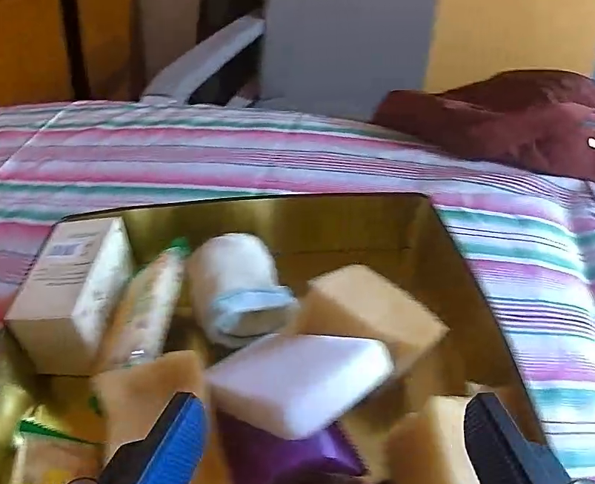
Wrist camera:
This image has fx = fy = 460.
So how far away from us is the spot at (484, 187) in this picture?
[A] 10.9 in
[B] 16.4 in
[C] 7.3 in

B

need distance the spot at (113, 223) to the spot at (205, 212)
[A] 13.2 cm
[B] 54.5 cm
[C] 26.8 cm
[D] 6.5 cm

D

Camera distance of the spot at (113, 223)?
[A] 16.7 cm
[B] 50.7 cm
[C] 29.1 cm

C

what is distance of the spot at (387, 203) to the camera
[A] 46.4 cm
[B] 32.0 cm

B

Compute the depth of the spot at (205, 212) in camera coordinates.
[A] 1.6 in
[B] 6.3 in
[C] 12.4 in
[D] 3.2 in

C

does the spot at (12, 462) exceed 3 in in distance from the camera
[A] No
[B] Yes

B

